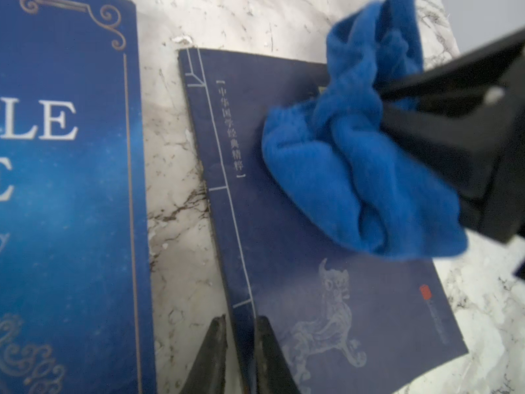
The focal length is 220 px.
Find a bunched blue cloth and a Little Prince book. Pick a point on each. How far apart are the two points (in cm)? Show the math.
Bunched blue cloth: at (353, 171), depth ~ 10.0 cm
Little Prince book: at (36, 171), depth ~ 7.7 cm
Difference in the image plane ~ 12.3 cm
Depth difference = 10.0 - 7.7 = 2.3 cm
Distance = sqrt(difference in the image plane**2 + depth difference**2) = sqrt(12.3**2 + 2.3**2) = 12.5 cm
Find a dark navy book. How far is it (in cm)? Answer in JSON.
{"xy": [309, 239], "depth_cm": 11.9}
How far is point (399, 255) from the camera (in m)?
0.100
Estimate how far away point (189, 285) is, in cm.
9.9
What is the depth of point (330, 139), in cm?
10.9
